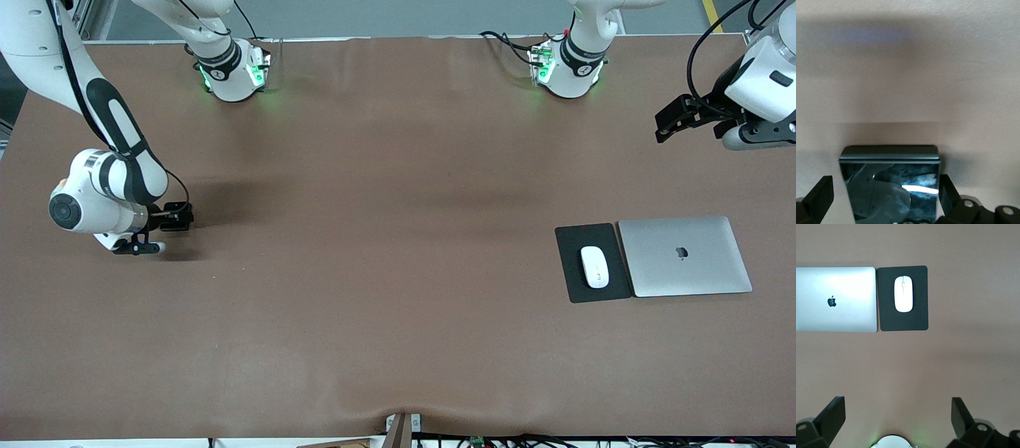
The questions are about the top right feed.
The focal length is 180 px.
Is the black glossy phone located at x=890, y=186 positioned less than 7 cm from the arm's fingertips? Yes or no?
yes
